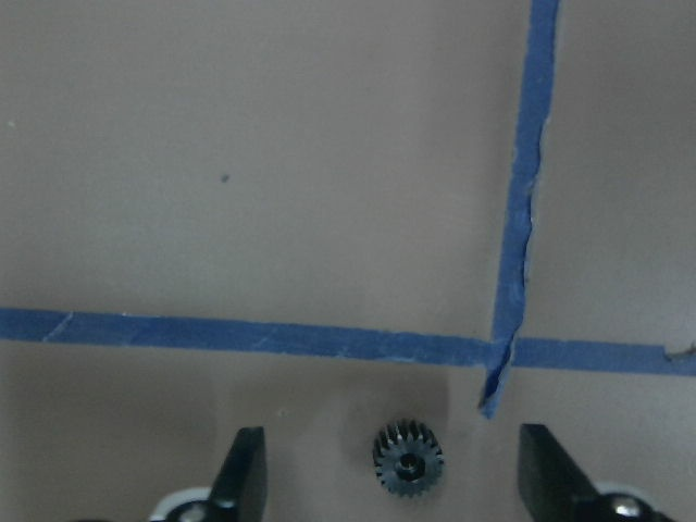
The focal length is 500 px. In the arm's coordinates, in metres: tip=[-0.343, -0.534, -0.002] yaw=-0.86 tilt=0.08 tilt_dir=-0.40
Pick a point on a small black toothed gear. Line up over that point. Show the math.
Small black toothed gear: pixel (407, 451)
Going straight down, the gripper lands at: (390, 443)
Error right in the image ≈ 0.005 m
Error up in the image ≈ -0.003 m
Image right, in the arm's axes = (cos(yaw), sin(yaw)) = (cos(-0.86), sin(-0.86)) = (0.652, -0.758)
Image up, in the arm's axes = (-sin(yaw), cos(yaw)) = (0.758, 0.652)
Move = error right * image right + error up * image up = 0.005 * (0.652, -0.758) + (-0.003) * (0.758, 0.652) = (0.001, -0.006) m
Target = tip + move = (-0.343, -0.534) + (0.001, -0.006) = (-0.342, -0.540) m
Distance to move = sqrt(0.001^2 + (-0.006)^2) = 0.006 m
Lined up before moving (within 0.02 m)? 0.006 < 0.02, so yes
